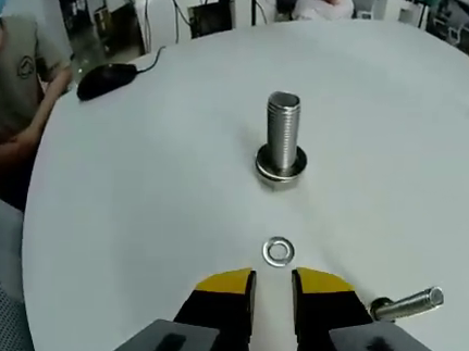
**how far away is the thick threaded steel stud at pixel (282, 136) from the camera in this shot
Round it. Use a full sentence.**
The z-distance from the camera to the thick threaded steel stud at pixel (282, 136) is 13 cm.

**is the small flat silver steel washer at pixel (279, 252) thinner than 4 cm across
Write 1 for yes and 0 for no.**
1

